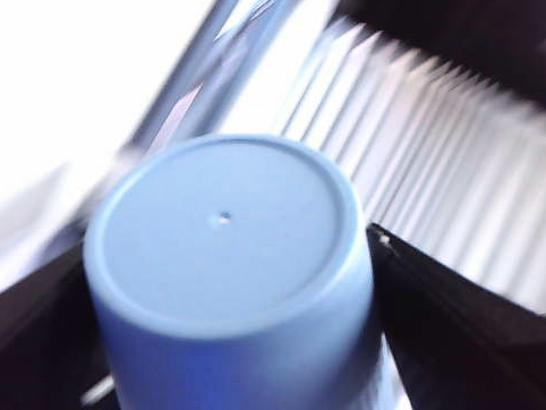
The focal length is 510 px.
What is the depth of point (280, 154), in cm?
11.4
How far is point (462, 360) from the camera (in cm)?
8.7
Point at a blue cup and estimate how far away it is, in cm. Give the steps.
Position in the image: (229, 268)
Opposite edges: (94, 302), (370, 261)
Size in the image = √((370 − 94)² + (302 − 261)²) = 279 px
Actual size ≈ 5.2 cm
Depth = focal length × actual size / size in the image = 510 × 5.2 / 279 = 9.5 cm
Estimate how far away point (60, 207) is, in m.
1.341
